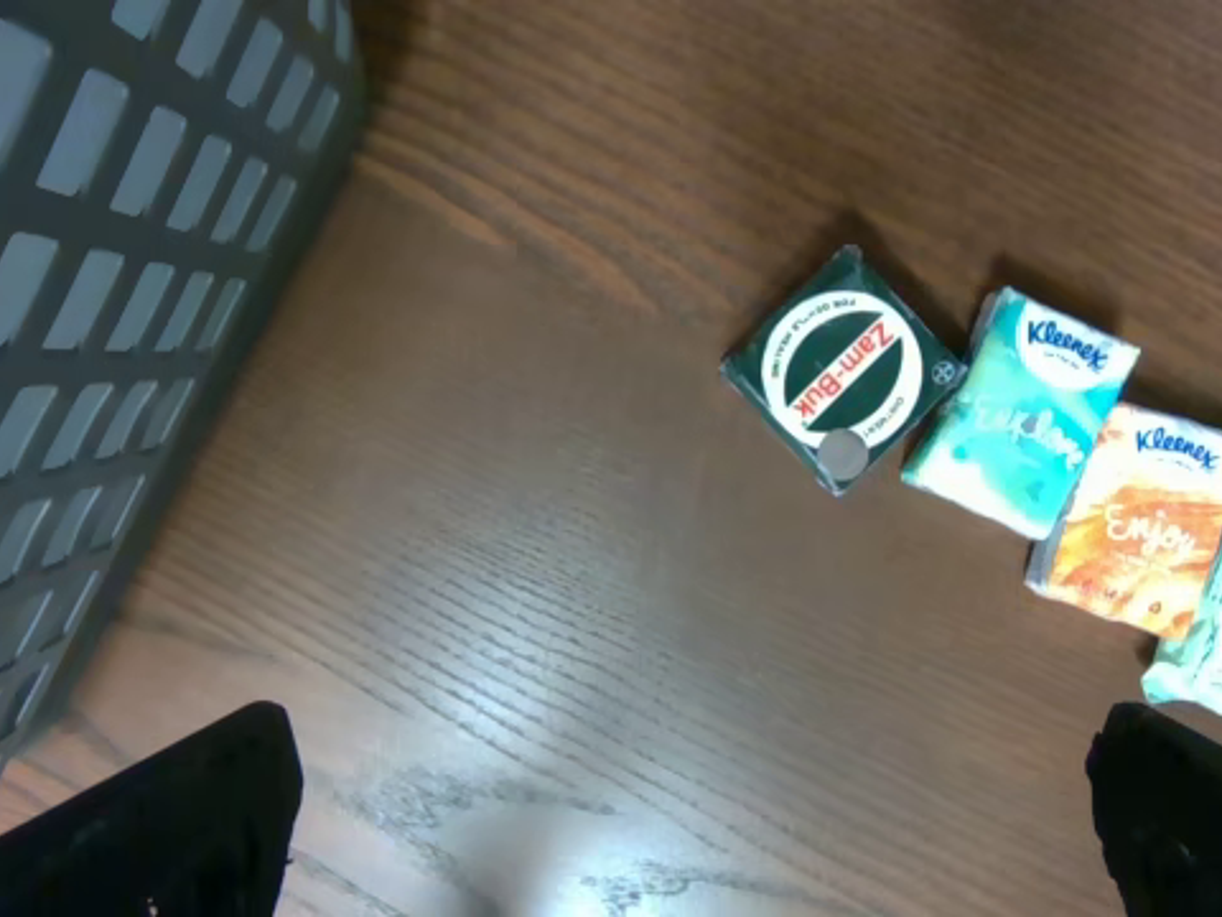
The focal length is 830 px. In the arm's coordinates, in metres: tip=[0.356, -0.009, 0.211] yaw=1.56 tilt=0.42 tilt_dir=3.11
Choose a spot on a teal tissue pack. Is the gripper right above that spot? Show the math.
Teal tissue pack: at (1004, 449)
Going straight down, the gripper lands at: (677, 530)
Gap right in the image: about 0.111 m
Gap up in the image: about 0.033 m
Image right, in the arm's axes = (cos(yaw), sin(yaw)) = (cos(1.56), sin(1.56)) = (0.011, 1.000)
Image up, in the arm's axes = (-sin(yaw), cos(yaw)) = (-1.000, 0.011)
Move = gap right * image right + gap up * image up = 0.111 * (0.011, 1.000) + 0.033 * (-1.000, 0.011) = (-0.032, 0.111) m
New position = tip + move = (0.356, -0.009) + (-0.032, 0.111) = (0.324, 0.102) m
Distance to move = sqrt((-0.032)^2 + 0.111^2) = 0.116 m
Lined up (within 0.02 m)? 0.116 >= 0.02, so no
